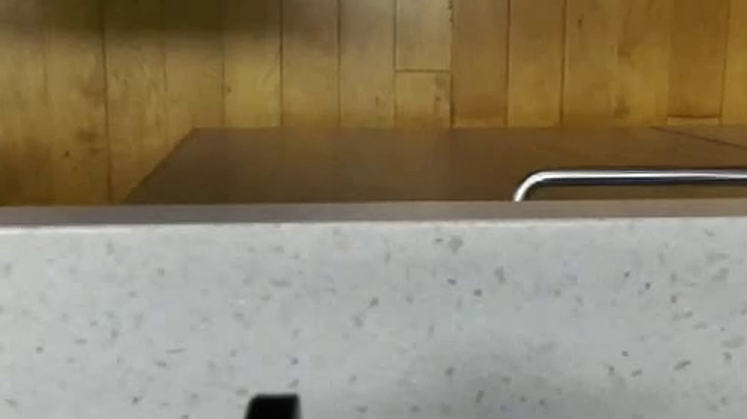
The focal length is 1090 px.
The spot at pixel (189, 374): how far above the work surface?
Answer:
0.0cm.
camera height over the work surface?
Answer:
27.6cm.
